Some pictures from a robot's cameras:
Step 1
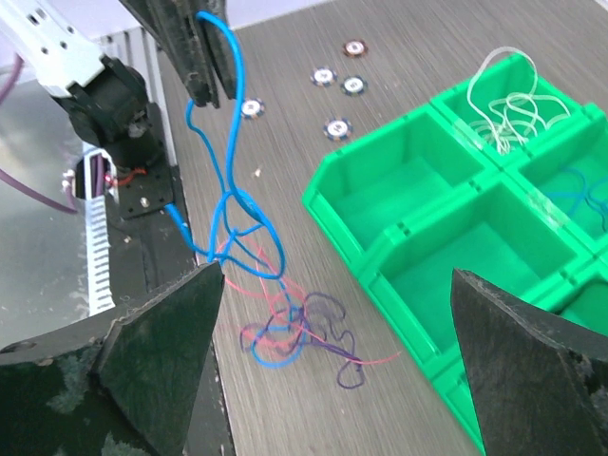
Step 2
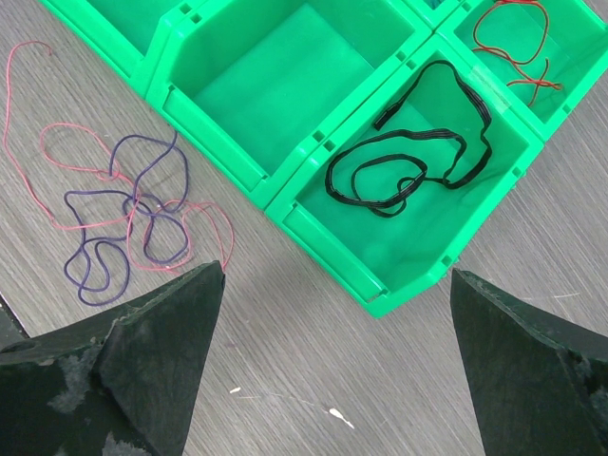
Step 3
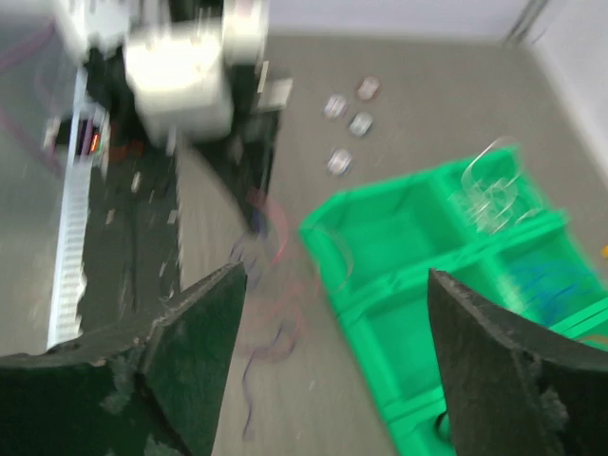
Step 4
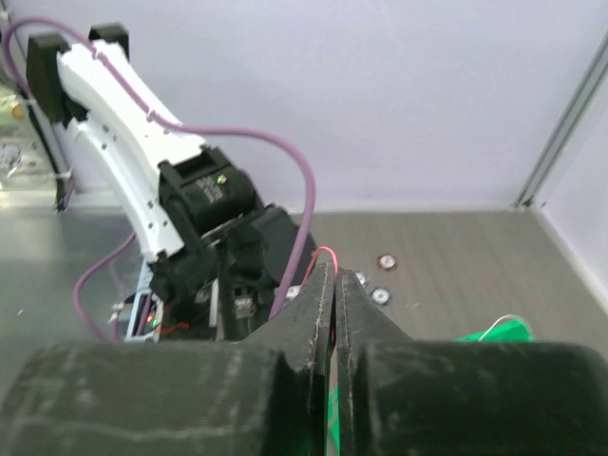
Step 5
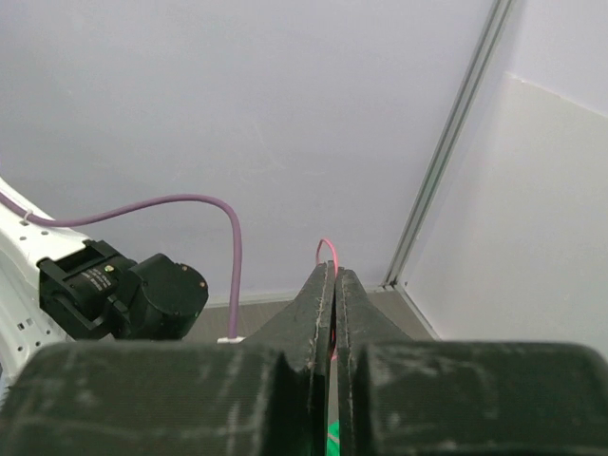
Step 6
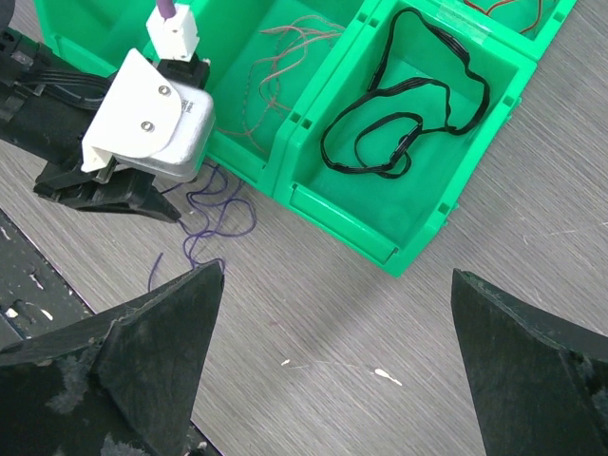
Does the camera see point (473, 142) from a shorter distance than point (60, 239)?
yes
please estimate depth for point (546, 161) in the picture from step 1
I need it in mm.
423
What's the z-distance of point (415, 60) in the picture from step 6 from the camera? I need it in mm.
349
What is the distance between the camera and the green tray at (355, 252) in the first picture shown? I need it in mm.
424
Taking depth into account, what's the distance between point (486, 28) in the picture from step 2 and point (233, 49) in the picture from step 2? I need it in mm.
248
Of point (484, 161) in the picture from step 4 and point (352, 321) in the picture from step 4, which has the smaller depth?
point (352, 321) in the picture from step 4
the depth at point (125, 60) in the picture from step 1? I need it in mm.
717
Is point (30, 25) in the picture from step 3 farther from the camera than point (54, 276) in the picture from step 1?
yes
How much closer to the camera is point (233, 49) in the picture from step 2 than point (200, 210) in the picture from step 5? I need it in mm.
528
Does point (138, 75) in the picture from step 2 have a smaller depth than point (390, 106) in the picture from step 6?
yes
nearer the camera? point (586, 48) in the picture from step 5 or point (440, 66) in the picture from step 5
point (586, 48) in the picture from step 5
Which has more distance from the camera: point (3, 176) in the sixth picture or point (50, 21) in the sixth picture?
point (3, 176) in the sixth picture
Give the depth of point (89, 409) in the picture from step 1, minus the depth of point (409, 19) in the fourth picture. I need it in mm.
-606
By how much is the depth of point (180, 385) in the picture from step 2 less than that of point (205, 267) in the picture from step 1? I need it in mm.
25
